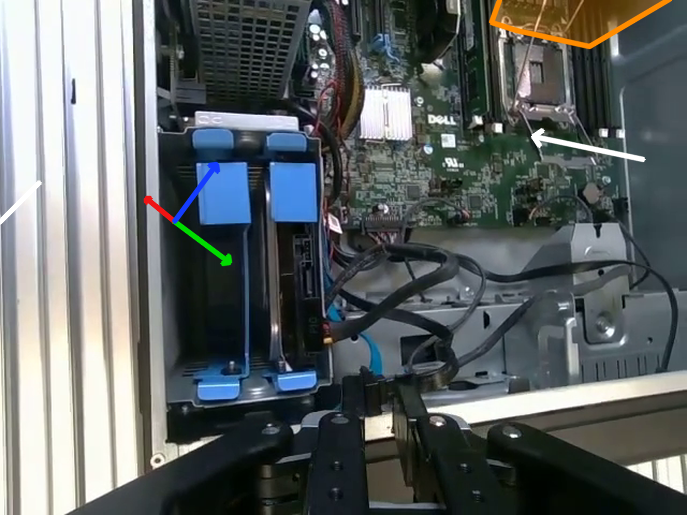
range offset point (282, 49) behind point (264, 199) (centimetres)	3.1
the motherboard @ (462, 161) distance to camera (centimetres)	36.4
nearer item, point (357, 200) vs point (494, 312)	point (494, 312)
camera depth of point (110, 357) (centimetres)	29.9
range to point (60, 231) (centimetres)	29.6
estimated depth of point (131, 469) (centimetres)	29.7
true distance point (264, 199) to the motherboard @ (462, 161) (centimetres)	22.8
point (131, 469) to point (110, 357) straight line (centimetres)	8.0
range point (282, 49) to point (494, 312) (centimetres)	20.0
